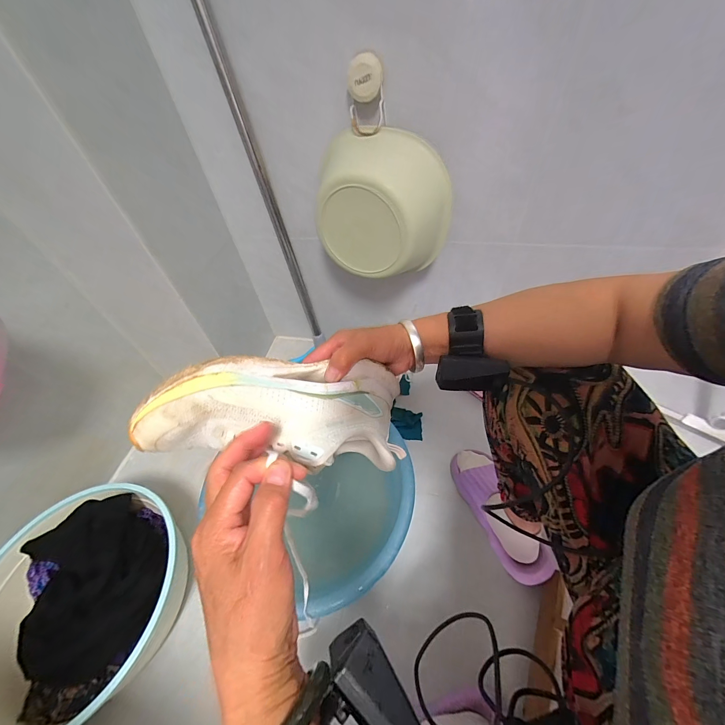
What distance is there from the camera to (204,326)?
723mm

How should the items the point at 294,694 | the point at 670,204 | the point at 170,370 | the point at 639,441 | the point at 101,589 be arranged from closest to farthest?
the point at 294,694
the point at 639,441
the point at 101,589
the point at 670,204
the point at 170,370

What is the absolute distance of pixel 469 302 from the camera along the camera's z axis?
0.811m

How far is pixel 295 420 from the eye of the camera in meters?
0.285

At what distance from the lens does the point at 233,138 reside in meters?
0.633

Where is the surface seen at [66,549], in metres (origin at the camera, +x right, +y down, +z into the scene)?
(-0.532, 0.336, 0.561)

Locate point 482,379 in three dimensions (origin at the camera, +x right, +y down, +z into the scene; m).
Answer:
(0.122, 0.017, 0.317)

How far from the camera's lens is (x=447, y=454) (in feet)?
2.511

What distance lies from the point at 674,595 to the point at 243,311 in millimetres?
906

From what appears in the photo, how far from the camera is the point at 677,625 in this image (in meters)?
0.160

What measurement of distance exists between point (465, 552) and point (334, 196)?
710mm

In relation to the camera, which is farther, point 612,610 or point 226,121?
point 226,121

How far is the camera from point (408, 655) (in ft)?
1.711

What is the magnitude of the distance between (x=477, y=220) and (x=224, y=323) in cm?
63.4

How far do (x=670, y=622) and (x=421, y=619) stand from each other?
1.691 feet

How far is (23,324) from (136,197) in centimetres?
35.3

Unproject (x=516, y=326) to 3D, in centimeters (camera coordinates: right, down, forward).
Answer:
(15.9, -3.8, 32.3)

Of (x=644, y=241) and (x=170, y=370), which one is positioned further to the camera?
(x=170, y=370)

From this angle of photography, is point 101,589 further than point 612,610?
Yes

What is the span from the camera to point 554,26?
1.651 ft

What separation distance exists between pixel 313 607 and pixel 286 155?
0.804 m

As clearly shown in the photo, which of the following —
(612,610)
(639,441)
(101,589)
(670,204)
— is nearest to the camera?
(612,610)

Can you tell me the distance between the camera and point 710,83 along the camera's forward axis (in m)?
0.454
